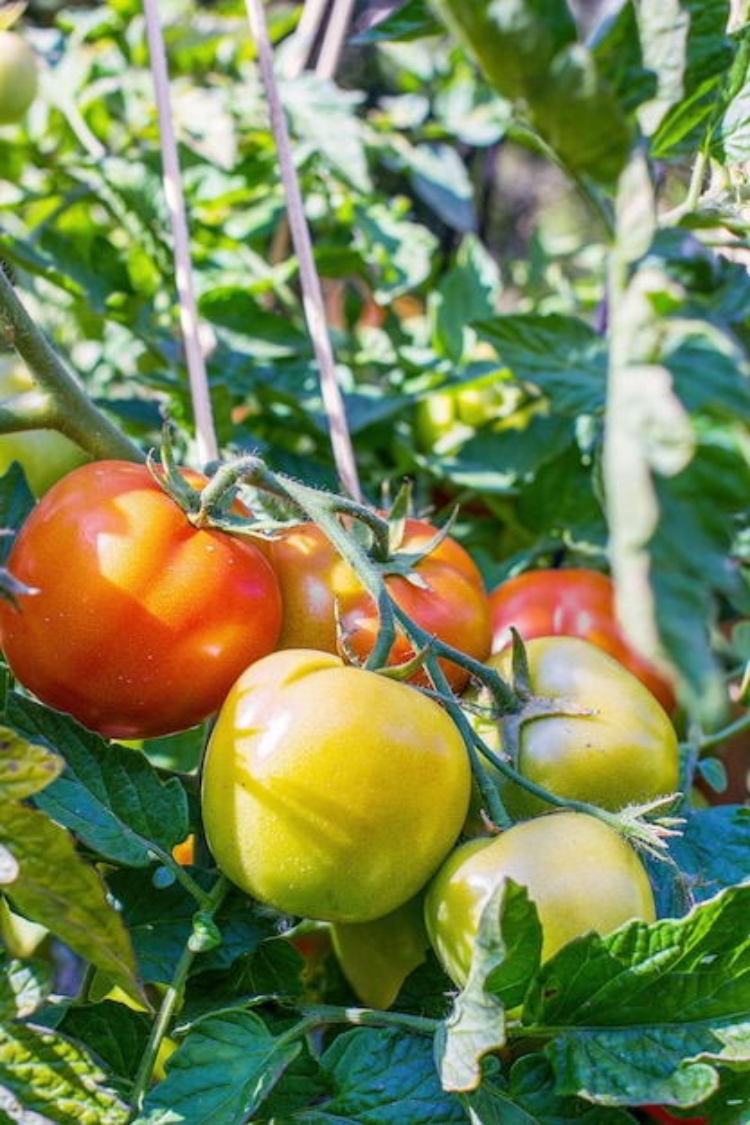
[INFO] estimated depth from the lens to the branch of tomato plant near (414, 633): 49 cm.
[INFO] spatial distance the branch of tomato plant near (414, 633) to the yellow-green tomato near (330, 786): 6 cm.
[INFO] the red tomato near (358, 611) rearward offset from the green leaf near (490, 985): 8 cm.
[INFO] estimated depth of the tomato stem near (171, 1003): 46 cm.
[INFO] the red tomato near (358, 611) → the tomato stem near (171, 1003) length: 13 cm.
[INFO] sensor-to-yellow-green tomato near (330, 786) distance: 45 cm.
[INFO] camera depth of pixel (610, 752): 50 cm.
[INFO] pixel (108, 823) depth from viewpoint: 48 cm.
